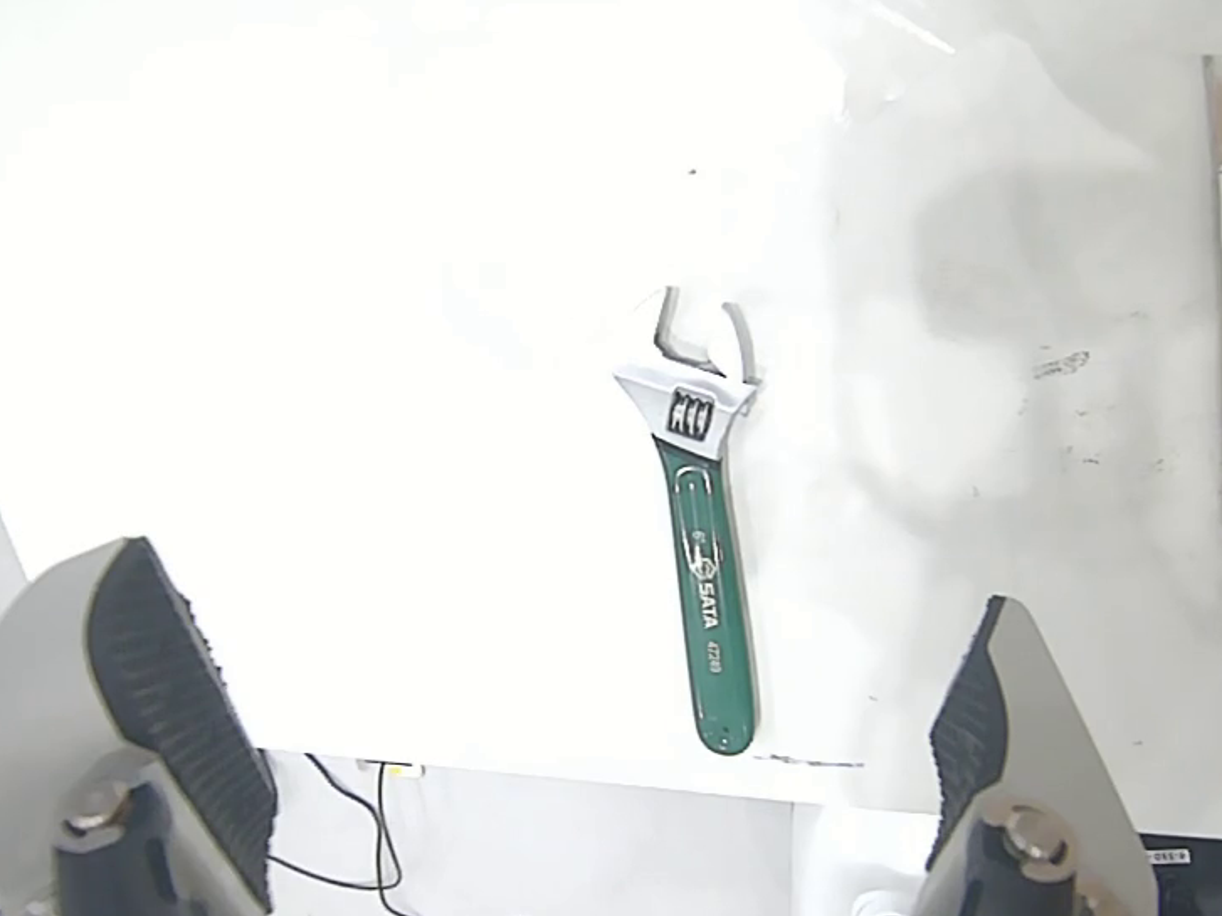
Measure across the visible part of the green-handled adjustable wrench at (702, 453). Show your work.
Actual size ≈ 13.8 cm
Opposite edges: (667, 290), (756, 704)
Size in pixels = √((756 − 667)² + (704 − 290)²) = 423 px
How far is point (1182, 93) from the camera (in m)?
0.176
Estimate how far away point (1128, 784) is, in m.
0.244
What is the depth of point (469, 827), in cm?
120.1
